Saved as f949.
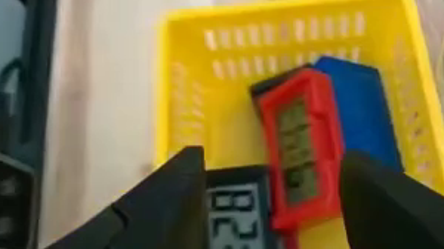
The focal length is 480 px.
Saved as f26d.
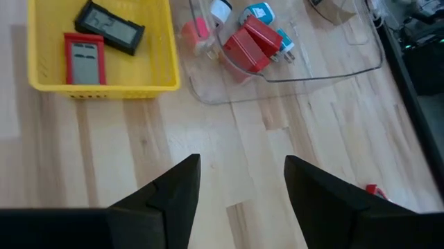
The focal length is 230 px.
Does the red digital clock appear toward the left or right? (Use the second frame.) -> Left.
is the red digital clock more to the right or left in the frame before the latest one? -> Right.
